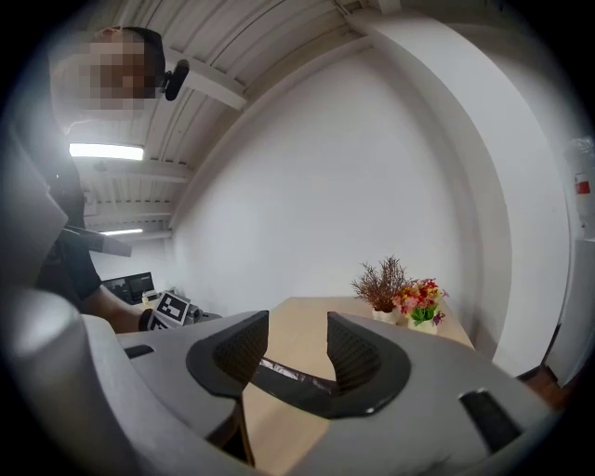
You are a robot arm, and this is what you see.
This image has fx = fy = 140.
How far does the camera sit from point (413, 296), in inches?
I'd estimate 12.9 in.
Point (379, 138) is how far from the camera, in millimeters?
680 mm.
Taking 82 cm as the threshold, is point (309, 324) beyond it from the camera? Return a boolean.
False
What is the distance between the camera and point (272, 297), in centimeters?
That's 122.5 cm.
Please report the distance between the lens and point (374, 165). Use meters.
0.727 m.
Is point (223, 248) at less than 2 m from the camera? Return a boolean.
True
